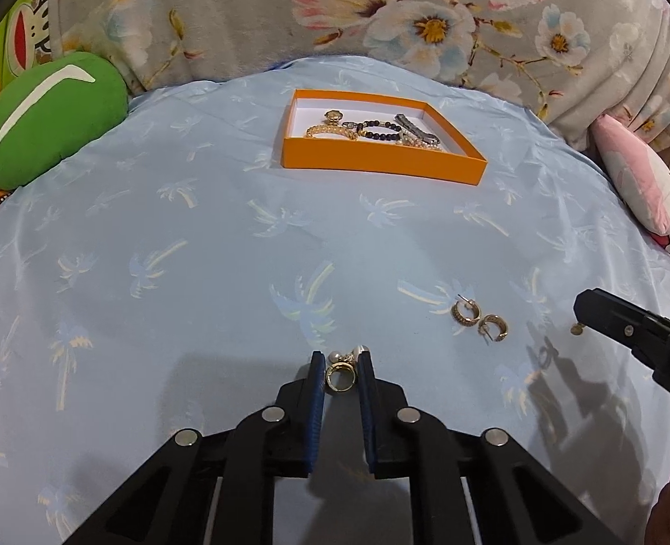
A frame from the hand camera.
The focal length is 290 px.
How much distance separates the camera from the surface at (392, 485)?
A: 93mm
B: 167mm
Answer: A: 93mm
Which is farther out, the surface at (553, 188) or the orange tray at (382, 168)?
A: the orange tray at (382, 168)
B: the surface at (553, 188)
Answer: B: the surface at (553, 188)
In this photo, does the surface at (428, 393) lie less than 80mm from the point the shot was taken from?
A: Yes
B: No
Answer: B: No
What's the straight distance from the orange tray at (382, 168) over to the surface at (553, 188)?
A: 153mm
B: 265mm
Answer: B: 265mm
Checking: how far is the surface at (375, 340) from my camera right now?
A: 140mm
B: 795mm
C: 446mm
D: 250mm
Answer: A: 140mm
